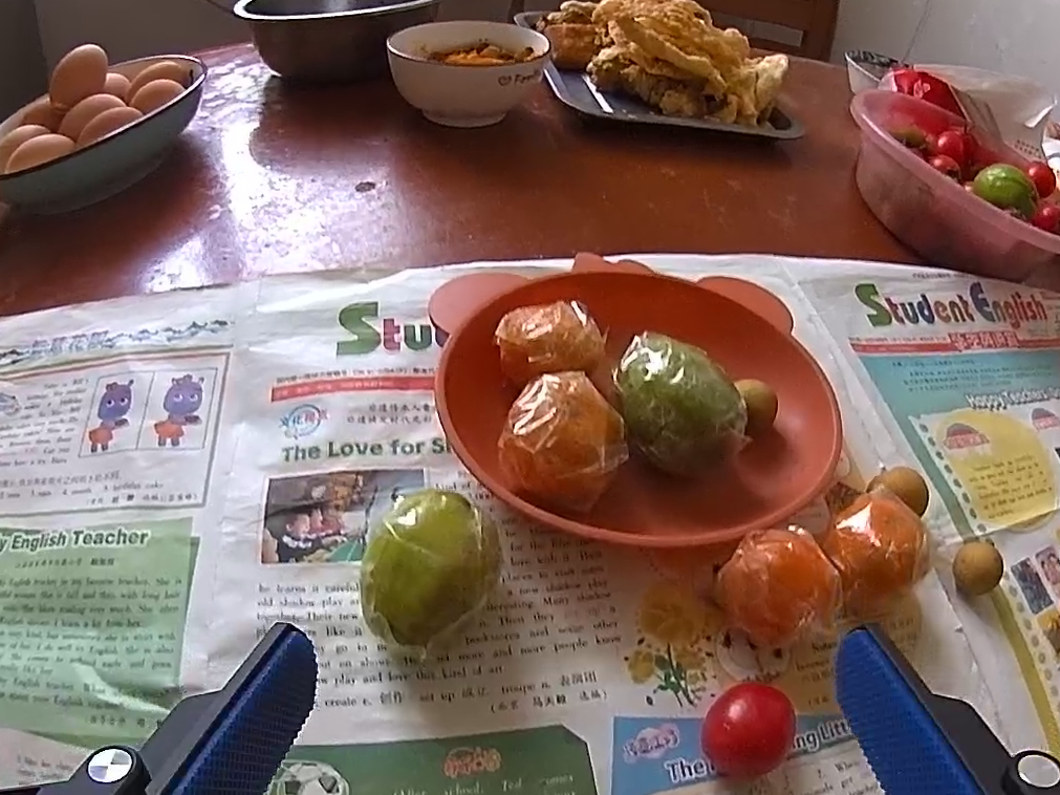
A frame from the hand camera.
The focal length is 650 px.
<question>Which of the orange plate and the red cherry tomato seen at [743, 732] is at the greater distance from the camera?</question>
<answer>orange plate</answer>
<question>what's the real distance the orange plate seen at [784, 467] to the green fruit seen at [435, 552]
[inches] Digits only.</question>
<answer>5.7</answer>
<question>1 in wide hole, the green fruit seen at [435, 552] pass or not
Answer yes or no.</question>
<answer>no</answer>
